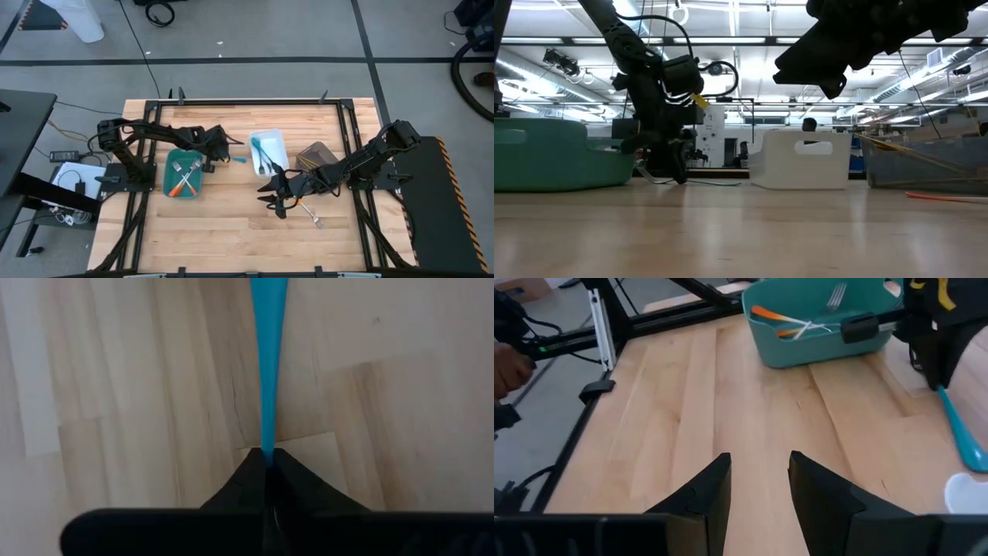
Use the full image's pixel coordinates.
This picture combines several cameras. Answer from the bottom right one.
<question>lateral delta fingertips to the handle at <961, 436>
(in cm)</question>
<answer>Right by 19.8cm</answer>
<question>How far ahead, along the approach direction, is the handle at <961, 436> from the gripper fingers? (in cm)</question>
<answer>11.7cm</answer>
